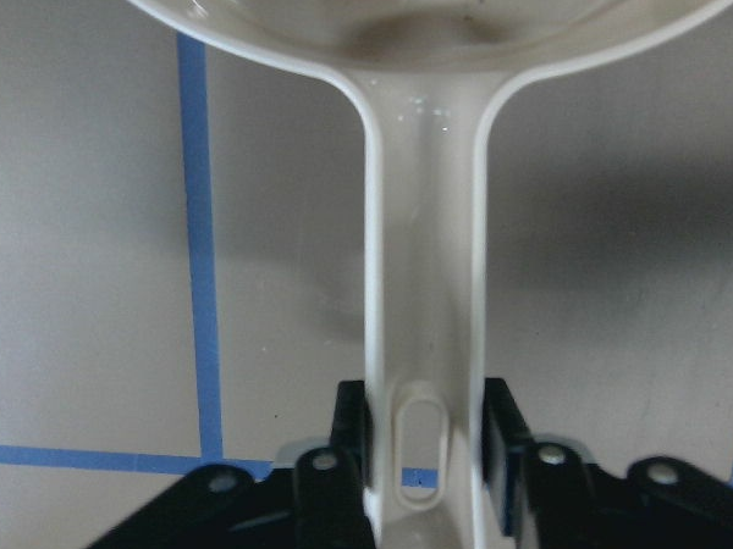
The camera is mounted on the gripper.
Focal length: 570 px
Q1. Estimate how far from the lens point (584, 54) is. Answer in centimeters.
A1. 16.8 cm

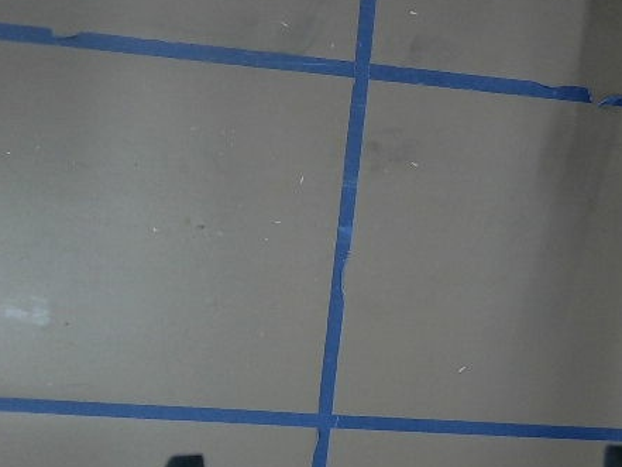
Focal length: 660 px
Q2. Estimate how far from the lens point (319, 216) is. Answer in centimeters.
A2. 43.0 cm

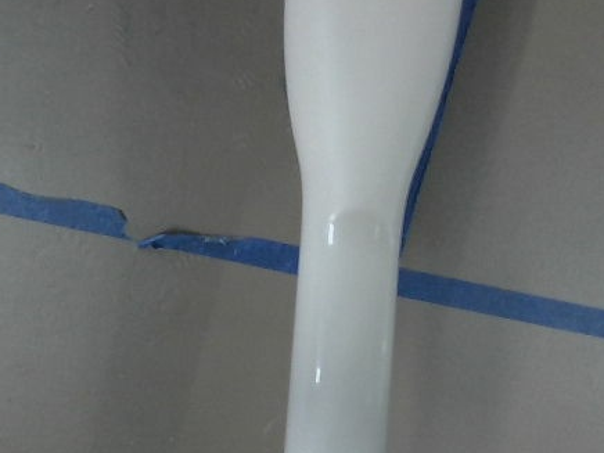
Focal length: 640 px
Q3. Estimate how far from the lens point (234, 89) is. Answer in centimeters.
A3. 19.1 cm

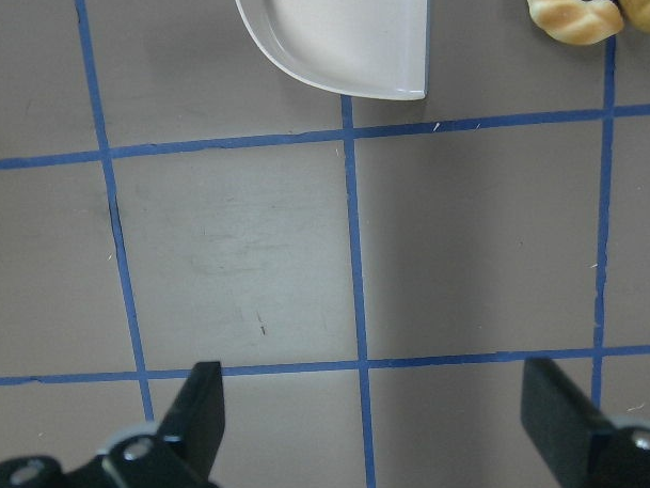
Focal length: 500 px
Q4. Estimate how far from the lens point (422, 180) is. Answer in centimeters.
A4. 47.9 cm

